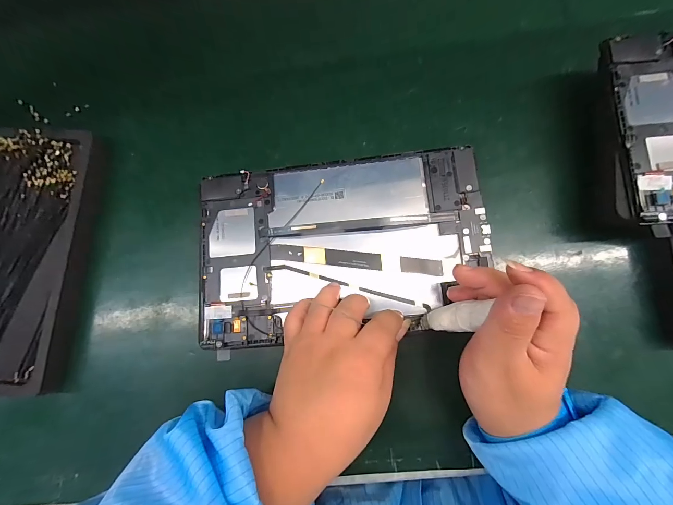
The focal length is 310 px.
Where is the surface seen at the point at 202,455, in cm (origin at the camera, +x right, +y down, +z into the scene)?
(-7.5, 11.4, 17.4)

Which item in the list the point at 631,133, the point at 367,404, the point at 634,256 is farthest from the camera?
the point at 634,256

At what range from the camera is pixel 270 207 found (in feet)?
0.893

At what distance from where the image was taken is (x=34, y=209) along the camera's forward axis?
0.985 ft

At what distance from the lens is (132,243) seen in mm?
305

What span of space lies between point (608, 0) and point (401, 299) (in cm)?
45.5

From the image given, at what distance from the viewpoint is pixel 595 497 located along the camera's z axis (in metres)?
0.160

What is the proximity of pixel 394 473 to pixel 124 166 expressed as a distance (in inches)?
14.82

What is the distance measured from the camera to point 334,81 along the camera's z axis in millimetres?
325

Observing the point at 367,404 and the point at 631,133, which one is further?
the point at 631,133

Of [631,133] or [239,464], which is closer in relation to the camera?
[239,464]

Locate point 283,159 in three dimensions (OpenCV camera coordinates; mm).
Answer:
(-51, -91, 305)

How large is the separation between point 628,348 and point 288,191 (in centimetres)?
31.5

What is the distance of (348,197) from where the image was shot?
0.267m

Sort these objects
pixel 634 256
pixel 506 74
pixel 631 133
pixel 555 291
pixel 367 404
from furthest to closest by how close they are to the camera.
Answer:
pixel 506 74, pixel 634 256, pixel 631 133, pixel 367 404, pixel 555 291

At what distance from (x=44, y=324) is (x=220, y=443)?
0.229 meters

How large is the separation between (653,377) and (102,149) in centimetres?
53.0

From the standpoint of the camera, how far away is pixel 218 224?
0.900 ft

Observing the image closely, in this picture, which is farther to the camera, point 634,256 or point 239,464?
point 634,256

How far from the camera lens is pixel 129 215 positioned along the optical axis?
30.7cm

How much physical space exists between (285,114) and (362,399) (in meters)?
0.276

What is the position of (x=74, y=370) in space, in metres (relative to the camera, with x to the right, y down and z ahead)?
(-0.238, 0.107, 0.285)

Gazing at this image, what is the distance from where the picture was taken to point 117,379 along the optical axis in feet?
0.934
